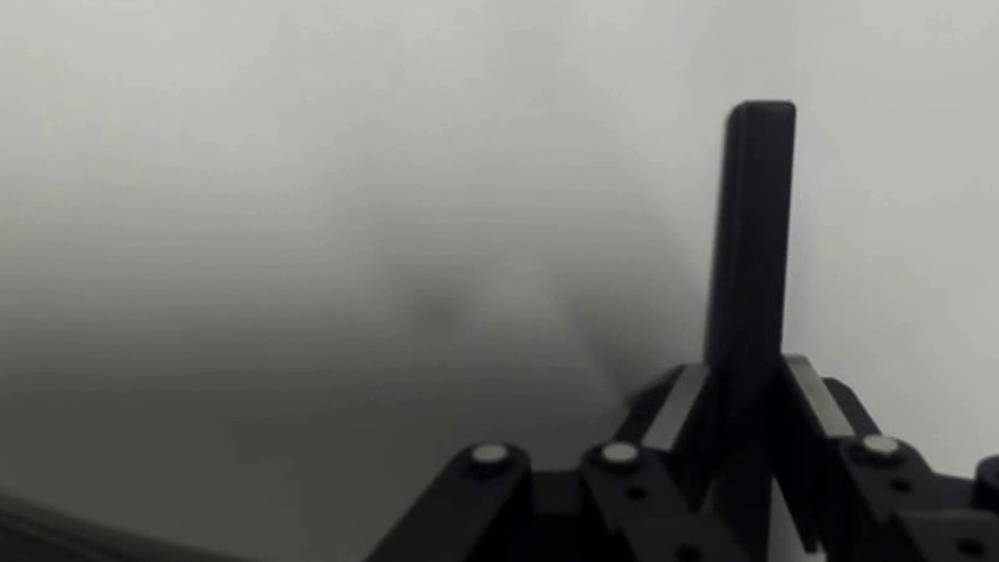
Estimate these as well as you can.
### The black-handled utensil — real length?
I'd guess 0.058 m.

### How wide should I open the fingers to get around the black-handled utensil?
Roughly 0.014 m.

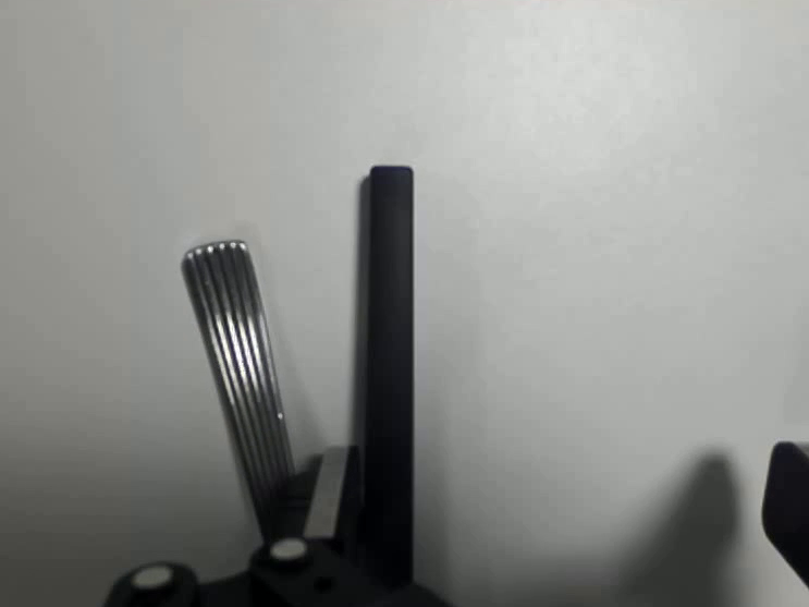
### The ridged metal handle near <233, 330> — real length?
I'd guess 0.055 m.

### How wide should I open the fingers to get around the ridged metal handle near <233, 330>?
Roughly 0.013 m.

